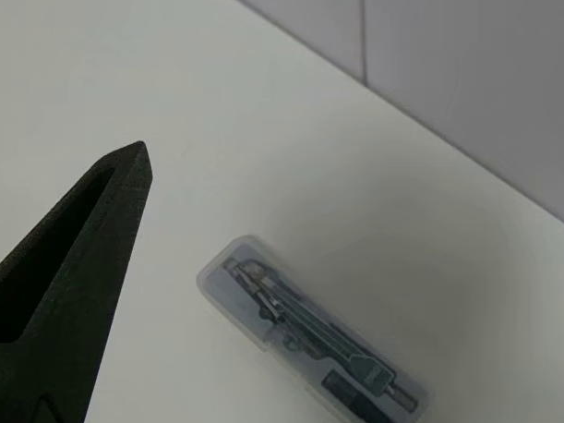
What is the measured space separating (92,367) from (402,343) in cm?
22.6

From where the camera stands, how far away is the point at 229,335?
0.31 metres

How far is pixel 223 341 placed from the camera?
30.9 centimetres

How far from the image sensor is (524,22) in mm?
257

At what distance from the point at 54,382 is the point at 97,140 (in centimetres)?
32.7

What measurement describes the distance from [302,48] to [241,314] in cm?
19.5

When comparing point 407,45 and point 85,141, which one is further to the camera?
point 85,141

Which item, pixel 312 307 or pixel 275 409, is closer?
pixel 275 409

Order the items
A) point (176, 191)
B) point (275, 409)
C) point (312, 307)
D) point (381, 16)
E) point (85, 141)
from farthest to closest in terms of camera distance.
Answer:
point (85, 141)
point (176, 191)
point (381, 16)
point (312, 307)
point (275, 409)

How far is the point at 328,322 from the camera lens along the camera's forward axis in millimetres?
305

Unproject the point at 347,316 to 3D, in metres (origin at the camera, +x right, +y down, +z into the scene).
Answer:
(0.034, 0.053, 0.307)

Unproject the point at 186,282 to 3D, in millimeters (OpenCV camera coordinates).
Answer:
(-51, 38, 330)

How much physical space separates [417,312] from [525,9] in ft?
0.51

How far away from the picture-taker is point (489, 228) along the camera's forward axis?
0.32 m

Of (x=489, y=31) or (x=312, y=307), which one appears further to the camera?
(x=312, y=307)

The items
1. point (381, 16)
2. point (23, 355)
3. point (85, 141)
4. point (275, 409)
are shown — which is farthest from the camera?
point (85, 141)

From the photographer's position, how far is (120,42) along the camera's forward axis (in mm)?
435

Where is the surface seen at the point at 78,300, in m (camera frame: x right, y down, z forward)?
(-0.029, 0.013, 0.089)

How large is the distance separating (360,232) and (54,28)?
0.938 ft

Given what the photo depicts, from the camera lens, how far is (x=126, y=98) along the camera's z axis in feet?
1.33

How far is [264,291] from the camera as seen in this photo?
31.8 centimetres

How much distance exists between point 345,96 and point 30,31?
24.5 cm

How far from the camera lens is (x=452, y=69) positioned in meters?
0.32
